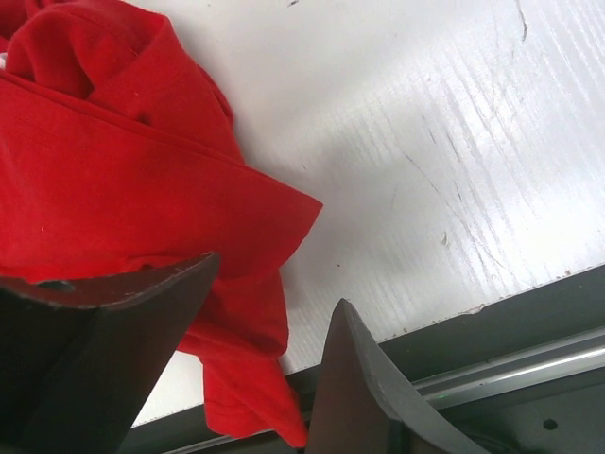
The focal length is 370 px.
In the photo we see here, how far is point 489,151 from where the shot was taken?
16.9cm

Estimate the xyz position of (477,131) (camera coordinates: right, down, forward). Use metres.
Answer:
(0.080, -0.046, 0.167)

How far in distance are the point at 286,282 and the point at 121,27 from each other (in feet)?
0.472

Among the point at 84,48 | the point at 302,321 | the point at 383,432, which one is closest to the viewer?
the point at 383,432

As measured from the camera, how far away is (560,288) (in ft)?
0.565

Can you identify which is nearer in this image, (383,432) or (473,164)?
(383,432)

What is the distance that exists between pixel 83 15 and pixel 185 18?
0.046 metres

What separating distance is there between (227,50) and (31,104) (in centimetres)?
8.6

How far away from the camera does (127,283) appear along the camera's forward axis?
0.096m

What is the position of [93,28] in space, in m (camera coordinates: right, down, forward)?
(-0.085, -0.083, 0.148)

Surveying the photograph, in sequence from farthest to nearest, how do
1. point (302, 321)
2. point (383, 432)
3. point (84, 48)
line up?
point (302, 321)
point (84, 48)
point (383, 432)

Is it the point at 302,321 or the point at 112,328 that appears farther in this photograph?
the point at 302,321

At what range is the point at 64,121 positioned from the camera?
147 millimetres

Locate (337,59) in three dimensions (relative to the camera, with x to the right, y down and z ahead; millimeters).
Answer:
(16, -79, 168)

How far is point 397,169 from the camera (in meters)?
0.180

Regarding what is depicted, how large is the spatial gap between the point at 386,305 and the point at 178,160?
0.424 feet

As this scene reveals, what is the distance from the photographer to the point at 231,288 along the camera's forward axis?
17.2cm

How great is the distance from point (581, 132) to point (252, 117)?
0.149 meters

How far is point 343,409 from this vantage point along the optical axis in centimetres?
9.1

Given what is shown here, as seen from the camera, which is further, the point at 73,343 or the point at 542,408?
the point at 542,408

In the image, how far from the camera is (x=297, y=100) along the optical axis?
17.7 centimetres

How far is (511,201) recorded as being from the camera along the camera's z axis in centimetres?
17.1

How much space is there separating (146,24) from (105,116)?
5.0 cm
